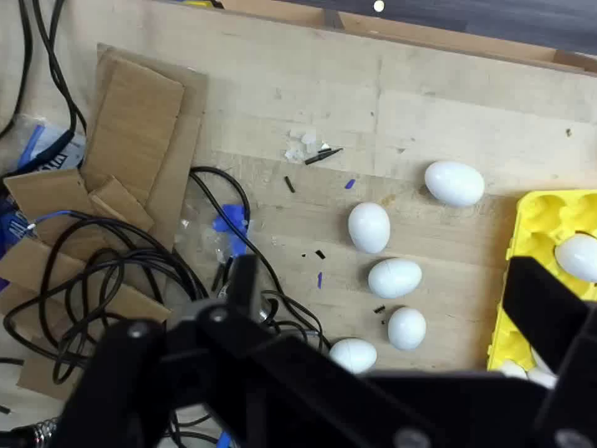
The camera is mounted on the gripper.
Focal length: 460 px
(1) Are the camera and the spot at pixel (102,203) separated by more than 12 inches?
Solution: Yes.
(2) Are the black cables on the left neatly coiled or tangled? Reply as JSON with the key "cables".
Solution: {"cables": "tangled"}
(3) is the holder at (543,246) behind the spot at pixel (92,427) depth-wise
Solution: Yes.
(4) Is the spot at pixel (134,292) further away from the camera than the spot at pixel (182,130)?
Solution: Yes.
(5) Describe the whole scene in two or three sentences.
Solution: Several white eggs lie loose on a pale wooden surface, and a yellow egg tray with more white eggs in it sits at the right edge. On the left there is a pile of black cables with pieces of cardboard, and small scraps are scattered around the middle. Dark parts of the gripper block the bottom of the view.
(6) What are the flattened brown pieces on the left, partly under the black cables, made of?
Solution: Cardboard
(7) What depth would a depth sensor at the camera report for the spot at pixel (456,169), in inches? A rough figure will do. Write numbers in words.
Solution: Eighteen inches.
